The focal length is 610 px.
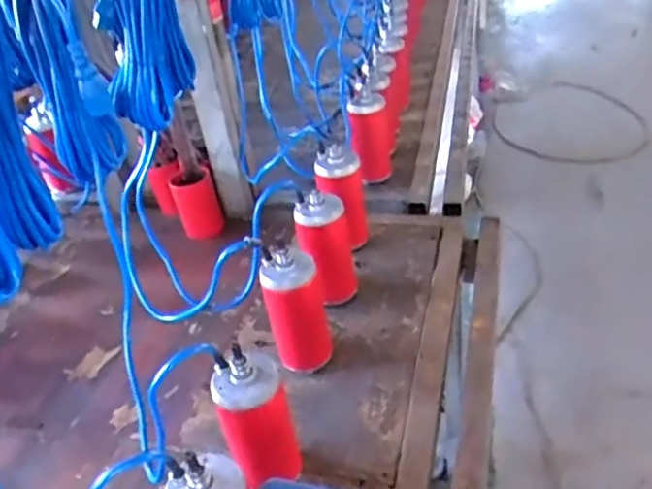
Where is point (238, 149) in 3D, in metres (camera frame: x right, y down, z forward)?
(-0.162, -0.175, 1.136)

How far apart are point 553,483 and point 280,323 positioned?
102.8 cm

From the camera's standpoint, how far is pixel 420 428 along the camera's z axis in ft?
2.484

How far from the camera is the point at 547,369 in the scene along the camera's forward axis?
1802mm

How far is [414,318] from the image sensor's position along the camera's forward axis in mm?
937

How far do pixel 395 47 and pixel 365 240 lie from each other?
1.836 feet

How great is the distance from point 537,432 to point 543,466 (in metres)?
0.098

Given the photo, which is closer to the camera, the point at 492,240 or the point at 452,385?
the point at 492,240

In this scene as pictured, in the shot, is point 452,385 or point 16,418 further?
point 452,385

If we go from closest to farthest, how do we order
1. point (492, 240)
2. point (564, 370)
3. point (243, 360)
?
point (243, 360)
point (492, 240)
point (564, 370)

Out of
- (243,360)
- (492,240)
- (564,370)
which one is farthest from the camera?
(564,370)

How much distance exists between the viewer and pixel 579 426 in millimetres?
1616

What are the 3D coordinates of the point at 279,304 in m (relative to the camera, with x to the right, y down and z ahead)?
(-0.061, 0.079, 0.816)

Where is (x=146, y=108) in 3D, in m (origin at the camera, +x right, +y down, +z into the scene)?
(-0.236, -0.178, 0.804)

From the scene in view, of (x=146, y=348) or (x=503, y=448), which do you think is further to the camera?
(x=503, y=448)

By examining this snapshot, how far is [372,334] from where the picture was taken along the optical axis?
2.997ft

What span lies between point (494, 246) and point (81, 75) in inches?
29.32

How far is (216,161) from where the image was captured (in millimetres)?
1134

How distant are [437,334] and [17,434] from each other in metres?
0.591

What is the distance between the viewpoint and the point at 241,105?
3.618 ft

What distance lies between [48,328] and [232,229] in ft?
1.187

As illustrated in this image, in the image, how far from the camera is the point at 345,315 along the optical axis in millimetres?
946

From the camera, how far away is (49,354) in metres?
0.973
